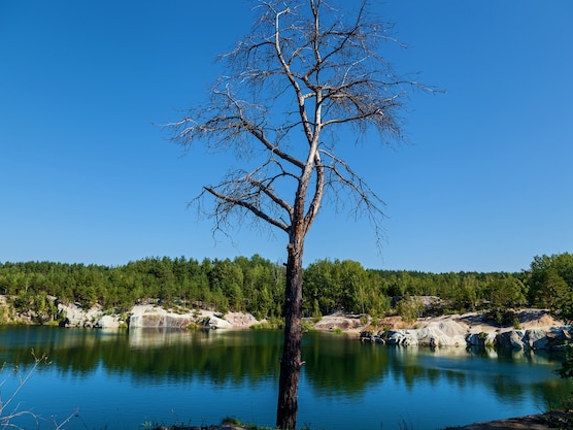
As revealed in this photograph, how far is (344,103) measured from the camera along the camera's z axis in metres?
7.47

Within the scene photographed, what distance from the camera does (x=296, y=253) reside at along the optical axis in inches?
258

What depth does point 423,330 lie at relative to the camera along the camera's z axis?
171 ft

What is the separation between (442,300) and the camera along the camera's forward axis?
72323 millimetres

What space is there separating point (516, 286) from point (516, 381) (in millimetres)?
36386

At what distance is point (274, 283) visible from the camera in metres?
7.77

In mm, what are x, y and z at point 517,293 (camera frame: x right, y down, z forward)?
(30011, 10142, 54712)

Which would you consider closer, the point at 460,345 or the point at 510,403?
the point at 510,403

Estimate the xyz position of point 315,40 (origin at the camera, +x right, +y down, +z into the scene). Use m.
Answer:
(0.49, -2.88, 6.95)

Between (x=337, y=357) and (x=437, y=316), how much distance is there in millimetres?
37511

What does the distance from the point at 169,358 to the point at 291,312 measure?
33.2 meters

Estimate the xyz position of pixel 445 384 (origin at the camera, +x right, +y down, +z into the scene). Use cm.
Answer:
(988, 1048, 2616)

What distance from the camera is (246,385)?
2516 centimetres

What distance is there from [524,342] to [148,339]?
44.2 m

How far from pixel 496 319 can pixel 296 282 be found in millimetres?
56595

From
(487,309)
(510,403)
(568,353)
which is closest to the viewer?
(568,353)

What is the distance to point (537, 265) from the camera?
77.7m

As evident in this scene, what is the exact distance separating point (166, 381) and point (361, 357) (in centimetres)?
1946

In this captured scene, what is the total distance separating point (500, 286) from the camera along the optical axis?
55.8 meters

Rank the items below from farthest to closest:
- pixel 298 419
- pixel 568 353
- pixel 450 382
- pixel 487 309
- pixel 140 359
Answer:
pixel 487 309 > pixel 140 359 > pixel 450 382 > pixel 298 419 > pixel 568 353

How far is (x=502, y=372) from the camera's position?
2998 centimetres

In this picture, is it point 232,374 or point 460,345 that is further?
point 460,345

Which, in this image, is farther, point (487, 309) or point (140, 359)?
point (487, 309)
